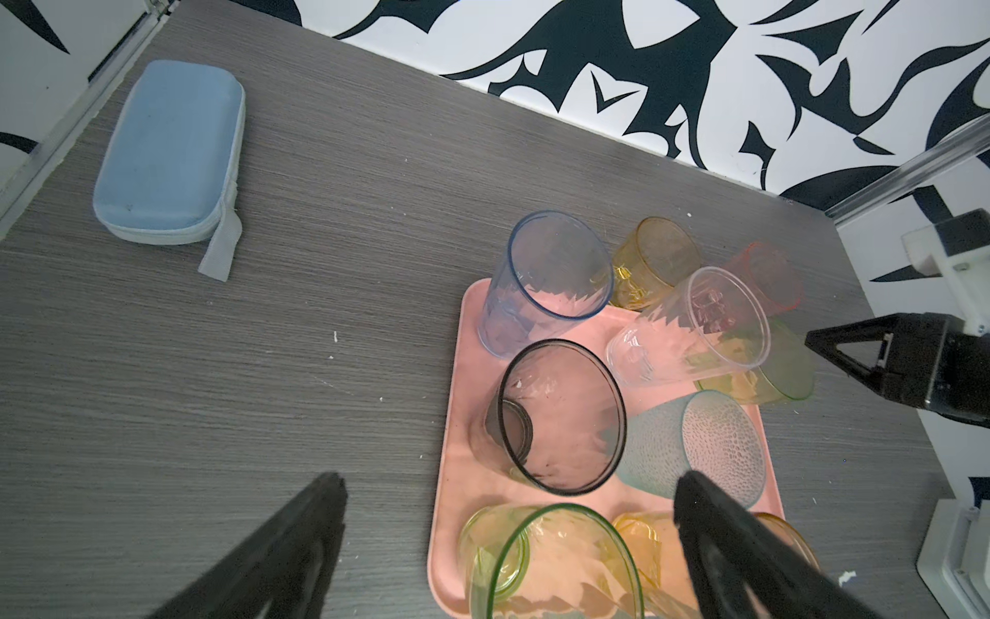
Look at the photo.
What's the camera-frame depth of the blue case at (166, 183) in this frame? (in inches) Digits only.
11.0

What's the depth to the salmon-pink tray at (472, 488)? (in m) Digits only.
0.300

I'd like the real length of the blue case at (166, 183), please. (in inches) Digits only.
6.8

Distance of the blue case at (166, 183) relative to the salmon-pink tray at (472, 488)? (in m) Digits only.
0.344

